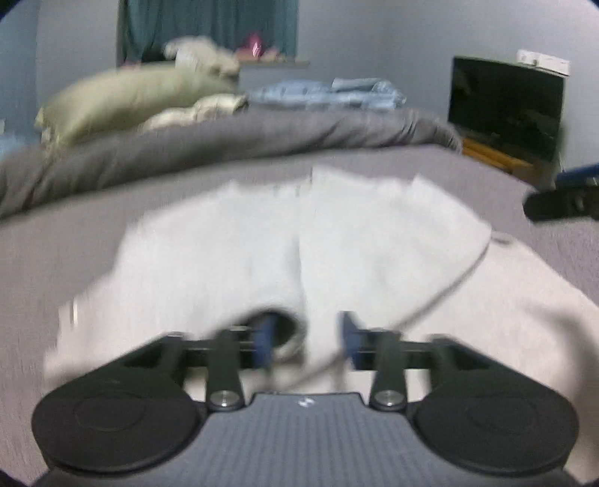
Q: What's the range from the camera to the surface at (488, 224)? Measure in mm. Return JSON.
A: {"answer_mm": 382}
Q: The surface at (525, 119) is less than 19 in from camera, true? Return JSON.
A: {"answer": false}
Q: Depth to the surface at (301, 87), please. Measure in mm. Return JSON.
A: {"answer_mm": 1089}
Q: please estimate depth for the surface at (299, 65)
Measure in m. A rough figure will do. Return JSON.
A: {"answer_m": 2.30}
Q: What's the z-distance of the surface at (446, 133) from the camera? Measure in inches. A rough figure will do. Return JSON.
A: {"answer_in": 34}
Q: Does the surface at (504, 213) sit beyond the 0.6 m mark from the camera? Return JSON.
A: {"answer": false}
